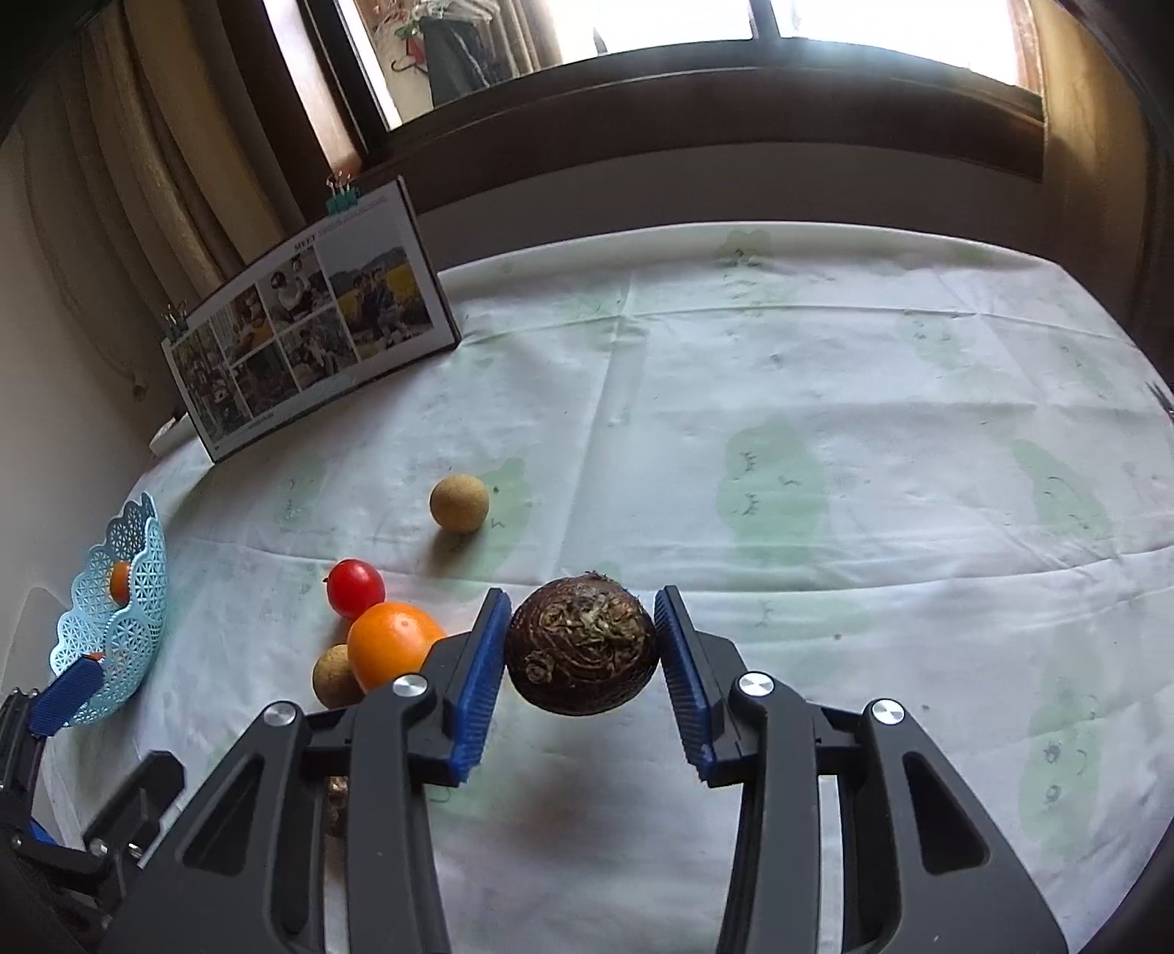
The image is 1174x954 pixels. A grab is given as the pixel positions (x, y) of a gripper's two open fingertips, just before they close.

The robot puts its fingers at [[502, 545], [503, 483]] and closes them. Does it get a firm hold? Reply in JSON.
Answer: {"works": false, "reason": "slips"}

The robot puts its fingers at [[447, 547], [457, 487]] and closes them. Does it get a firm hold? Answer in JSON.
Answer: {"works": true}

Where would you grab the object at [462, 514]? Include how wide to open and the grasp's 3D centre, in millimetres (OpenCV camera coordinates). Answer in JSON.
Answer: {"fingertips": [[419, 557], [511, 470]], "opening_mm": 57, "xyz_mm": [-52, 13, 194]}

